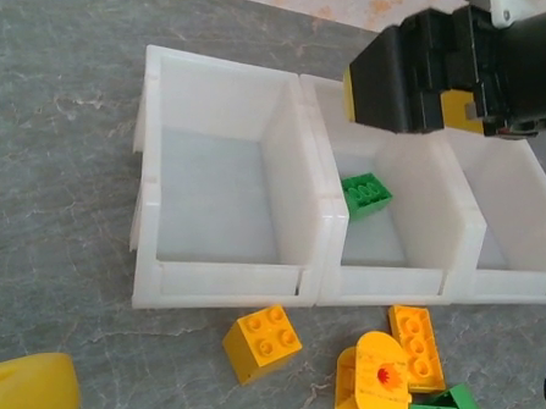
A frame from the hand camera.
For my depth test, please say which of point column 285, row 56 and point column 437, row 83 is the farther object. Answer: Point column 285, row 56.
For my depth test, please say which of point column 103, row 220 and point column 160, row 393 is the farther object. Answer: Point column 103, row 220.
I'd like to know the distance between point column 160, row 393 and point column 465, row 187. I need it in centimeters. Answer: 27.0 centimetres.
the depth at point column 297, row 160? I need it in centimeters. Answer: 35.5 centimetres.
How far off is point column 465, row 187 from whoever took this picture? I need it in centimeters. Answer: 37.8 centimetres.
Tell me the distance between point column 103, row 220 and point column 285, row 56. I need it in centimeters. Answer: 29.5 centimetres.
